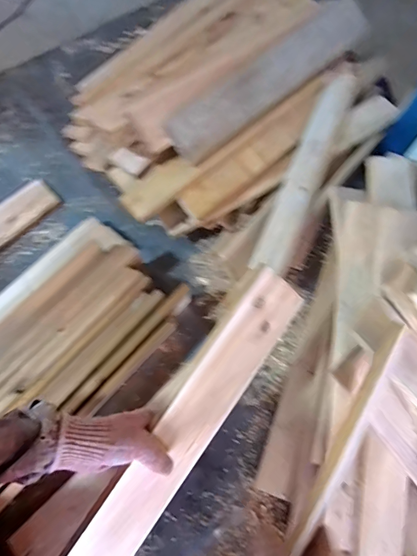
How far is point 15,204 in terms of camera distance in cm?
71.3

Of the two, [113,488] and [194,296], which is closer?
[113,488]

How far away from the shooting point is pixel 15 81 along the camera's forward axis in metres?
0.825

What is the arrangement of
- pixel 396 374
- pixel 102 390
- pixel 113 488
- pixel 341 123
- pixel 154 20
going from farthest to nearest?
pixel 154 20 > pixel 341 123 > pixel 102 390 > pixel 396 374 > pixel 113 488

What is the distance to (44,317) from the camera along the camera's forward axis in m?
0.573

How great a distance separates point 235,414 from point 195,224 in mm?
335

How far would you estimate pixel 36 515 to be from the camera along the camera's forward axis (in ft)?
1.763

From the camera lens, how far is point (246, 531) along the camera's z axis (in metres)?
0.554

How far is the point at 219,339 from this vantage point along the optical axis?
0.439 meters

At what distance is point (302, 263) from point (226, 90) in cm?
33.2

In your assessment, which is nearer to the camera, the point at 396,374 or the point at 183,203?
the point at 396,374

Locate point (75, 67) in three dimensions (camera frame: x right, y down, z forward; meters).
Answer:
(-0.295, -0.467, 0.841)

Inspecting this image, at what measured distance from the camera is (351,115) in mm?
717

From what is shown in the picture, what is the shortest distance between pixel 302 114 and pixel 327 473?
59.1cm

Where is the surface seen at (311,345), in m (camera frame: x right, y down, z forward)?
(0.179, 0.117, 0.645)

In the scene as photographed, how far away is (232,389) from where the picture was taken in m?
0.470

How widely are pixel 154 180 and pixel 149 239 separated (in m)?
0.125

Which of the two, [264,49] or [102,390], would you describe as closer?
[102,390]

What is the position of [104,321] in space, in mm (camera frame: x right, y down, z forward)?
(-161, 68, 575)

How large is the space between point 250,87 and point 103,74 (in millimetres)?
356

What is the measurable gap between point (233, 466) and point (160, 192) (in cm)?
45.7

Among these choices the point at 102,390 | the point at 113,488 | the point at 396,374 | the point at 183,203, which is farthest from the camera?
the point at 183,203

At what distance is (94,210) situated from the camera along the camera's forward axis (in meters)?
0.738
